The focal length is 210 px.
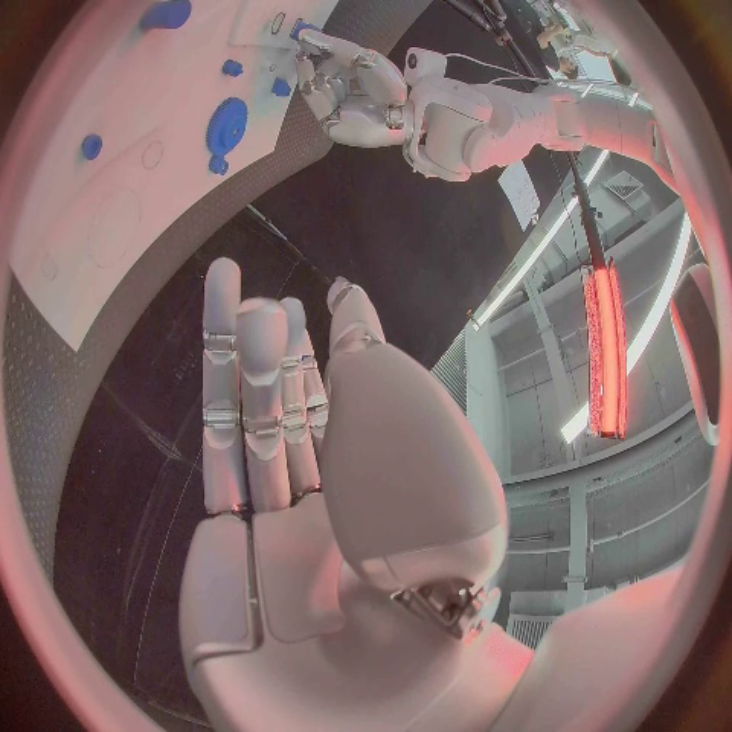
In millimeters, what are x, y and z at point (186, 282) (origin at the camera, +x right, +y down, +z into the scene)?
(-705, -268, 635)

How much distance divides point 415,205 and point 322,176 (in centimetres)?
46.6

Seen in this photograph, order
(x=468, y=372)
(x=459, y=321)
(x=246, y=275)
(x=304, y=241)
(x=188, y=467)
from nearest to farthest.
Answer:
(x=188, y=467), (x=246, y=275), (x=304, y=241), (x=459, y=321), (x=468, y=372)

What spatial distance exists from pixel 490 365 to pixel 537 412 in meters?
0.842

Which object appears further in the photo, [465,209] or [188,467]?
[465,209]

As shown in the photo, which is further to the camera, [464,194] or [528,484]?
[528,484]

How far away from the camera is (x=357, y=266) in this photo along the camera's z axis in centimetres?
103.5

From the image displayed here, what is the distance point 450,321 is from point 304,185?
1017 mm

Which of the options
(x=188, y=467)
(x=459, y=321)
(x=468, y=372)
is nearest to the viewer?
(x=188, y=467)

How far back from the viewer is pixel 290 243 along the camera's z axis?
96.4cm

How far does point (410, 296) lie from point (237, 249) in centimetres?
91.7

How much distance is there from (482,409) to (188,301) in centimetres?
247.9

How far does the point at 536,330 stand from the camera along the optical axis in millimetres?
2252

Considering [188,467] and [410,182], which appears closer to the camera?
[188,467]

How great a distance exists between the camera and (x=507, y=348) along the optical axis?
102.11 inches

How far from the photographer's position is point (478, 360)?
2169 mm

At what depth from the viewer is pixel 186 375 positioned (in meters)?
0.597

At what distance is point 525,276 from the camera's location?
7.059 ft

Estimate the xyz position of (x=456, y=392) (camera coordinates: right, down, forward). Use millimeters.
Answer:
(844, 194, 1669)

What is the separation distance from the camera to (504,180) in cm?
77.7

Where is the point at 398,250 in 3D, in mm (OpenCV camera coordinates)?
(203, -474, 996)

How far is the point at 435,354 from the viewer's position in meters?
1.289

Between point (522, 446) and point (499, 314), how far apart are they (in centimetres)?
147.2
